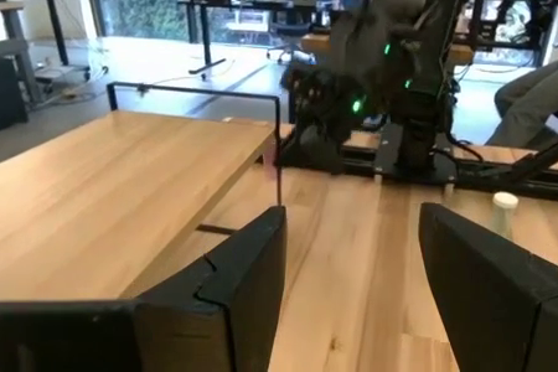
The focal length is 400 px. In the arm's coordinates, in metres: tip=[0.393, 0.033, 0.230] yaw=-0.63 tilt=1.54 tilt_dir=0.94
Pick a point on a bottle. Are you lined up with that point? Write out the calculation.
Bottle: pixel (505, 200)
Going straight down, the gripper lands: below the image
Error right in the image ≈ 0.222 m
Error up in the image ≈ 0.329 m
Image right, in the arm's axes = (cos(yaw), sin(yaw)) = (cos(-0.63), sin(-0.63)) = (0.808, -0.589)
Image up, in the arm's axes = (-sin(yaw), cos(yaw)) = (0.589, 0.808)
Move = error right * image right + error up * image up = 0.222 * (0.808, -0.589) + 0.329 * (0.589, 0.808) = (0.373, 0.135) m
New position = tip + move = (0.393, 0.033) + (0.373, 0.135) = (0.766, 0.168) m
Distance to move = sqrt(0.373^2 + 0.135^2) = 0.397 m
Lined up (within 0.02 m)? 0.397 >= 0.02, so no
